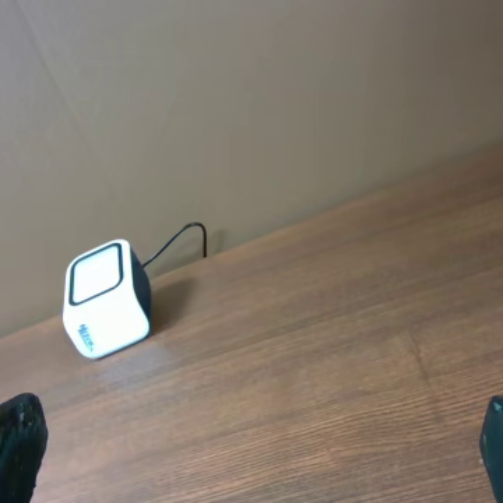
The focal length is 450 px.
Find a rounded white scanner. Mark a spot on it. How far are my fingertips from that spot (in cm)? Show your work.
Where the fingertips would meet: at (263, 416), depth ≈ 9.5 cm
Rounded white scanner: at (108, 284), depth ≈ 52.0 cm
Ahead = object depth − fingertip depth = 52.0 − 9.5 = 42.5 cm
Right of the fingertips ≈ -17.9 cm
Down from the fingertips ≈ 0.4 cm
Total distance = √(ahead² + right² + down²) = √(42.5² + (-17.9)² + 0.4²) = 46.1 cm
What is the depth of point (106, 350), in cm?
51.7
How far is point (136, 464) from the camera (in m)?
0.357
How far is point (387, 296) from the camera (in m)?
0.412
